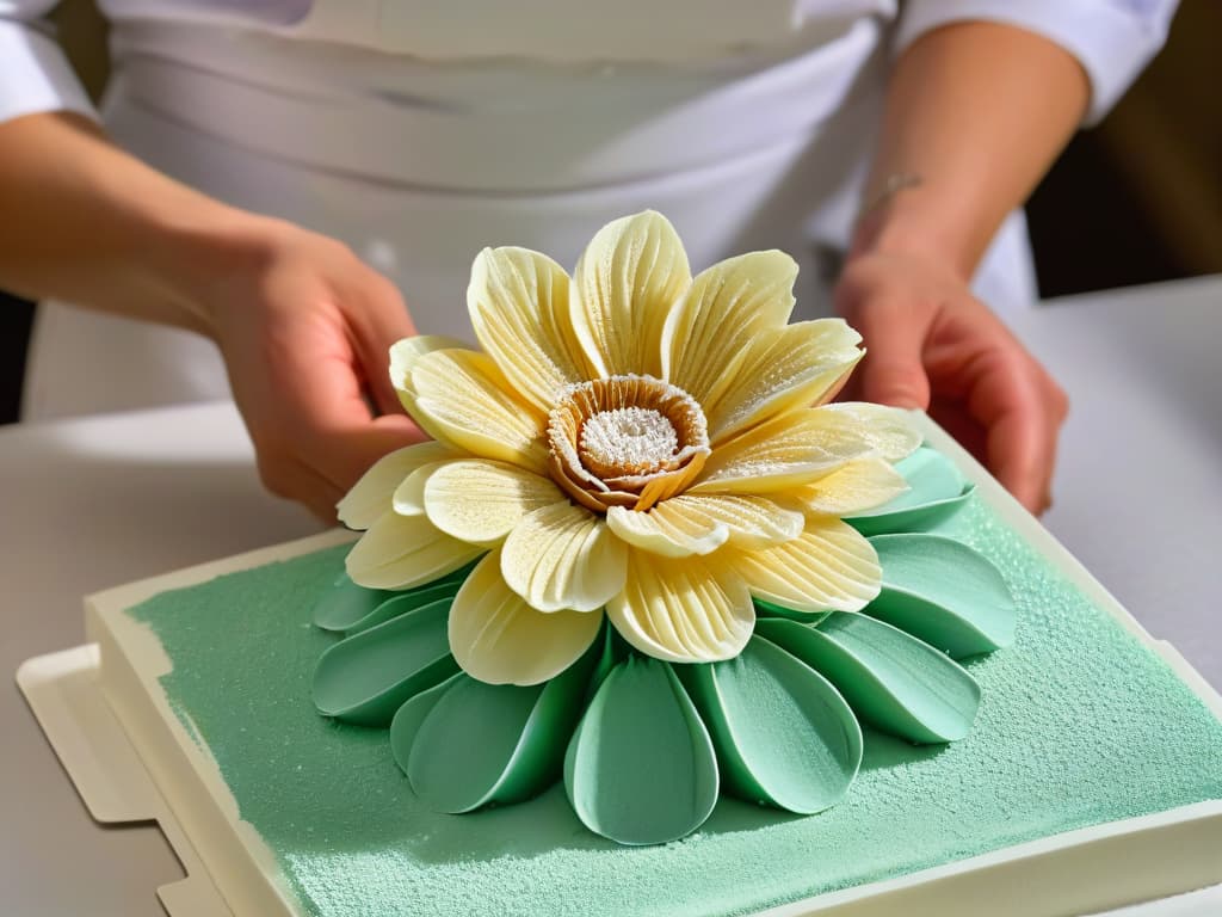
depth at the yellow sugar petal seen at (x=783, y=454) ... 63.7 centimetres.
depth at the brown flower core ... 63.2 centimetres.
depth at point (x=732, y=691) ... 61.7 centimetres.
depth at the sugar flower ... 62.6 centimetres.
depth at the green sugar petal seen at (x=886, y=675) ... 62.6 centimetres.
